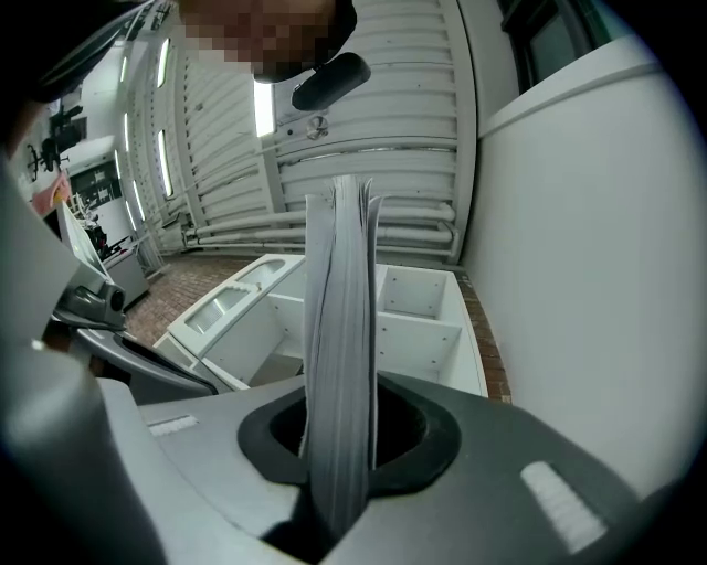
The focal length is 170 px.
### please estimate depth for the surface at (301, 201)
(in metres) No need to be exact.
1.7

### Which lies at a shorter distance from the camera: the surface at (327, 301) or the surface at (254, 178)?
surface at (327, 301)

### Has the surface at (253, 177) got more than 1.3 m of space between it and the camera?
yes

### Measured from the camera, is the surface at (229, 182) farther than the surface at (217, 364)?
yes

### Is the surface at (429, 328) out past 0.95 m from the camera?
no

### Distance, the surface at (229, 182) to the surface at (429, 328), in metres? No need to be exact.
2.9

